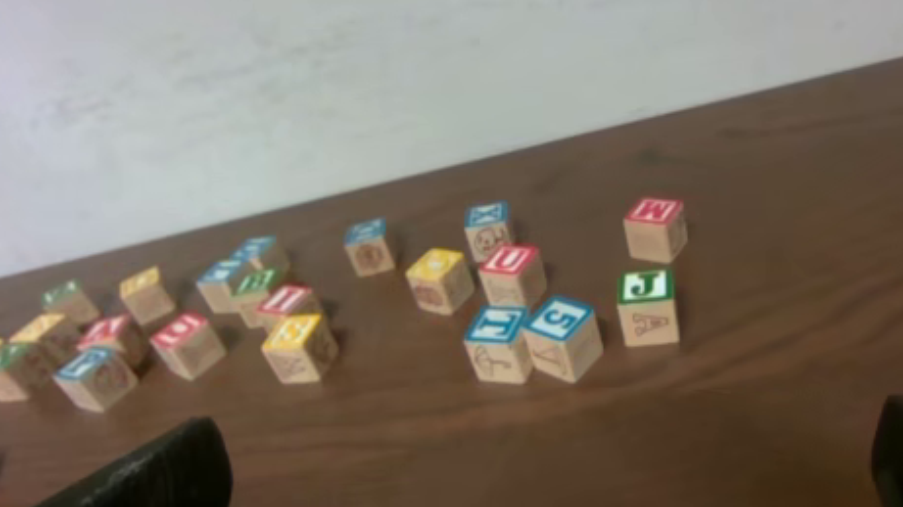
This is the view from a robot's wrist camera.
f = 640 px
<question>Is the blue-edged block at column 496, row 325 at a distance of less than 20 inches from the tips of the gripper fingers? (Y/N)</question>
<answer>Y.</answer>
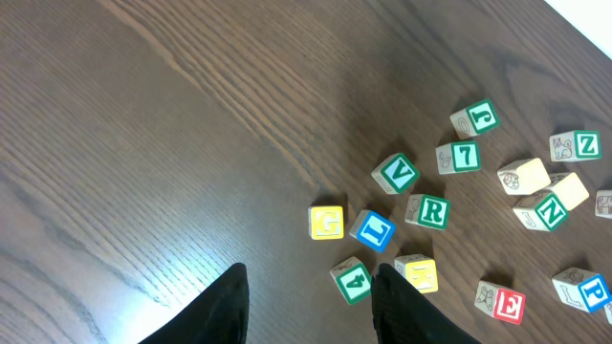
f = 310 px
<question>Is the yellow cube at column 326, row 219 at a distance of less than 5.7 inches from the tips of the gripper fingers? (Y/N)</question>
<answer>N.</answer>
